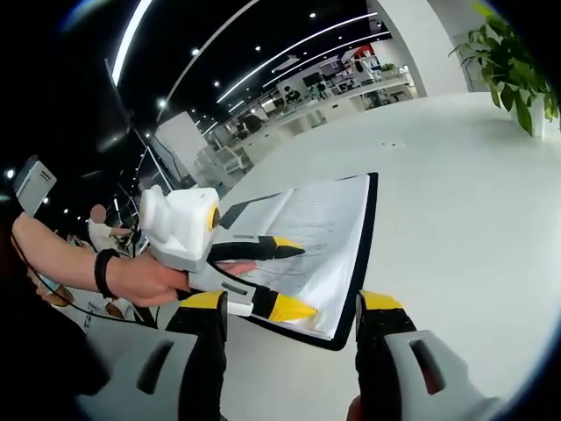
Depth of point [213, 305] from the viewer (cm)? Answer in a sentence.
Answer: In camera coordinates, point [213, 305] has a depth of 8.4 centimetres.
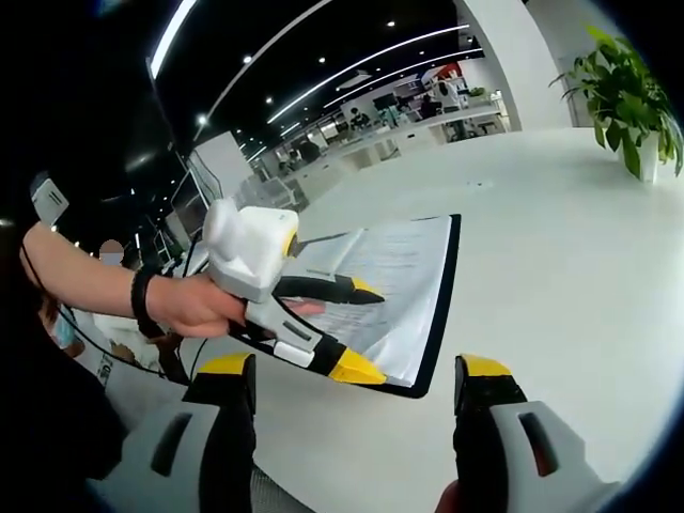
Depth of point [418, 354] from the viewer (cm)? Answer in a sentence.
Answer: In camera coordinates, point [418, 354] has a depth of 19.7 centimetres.
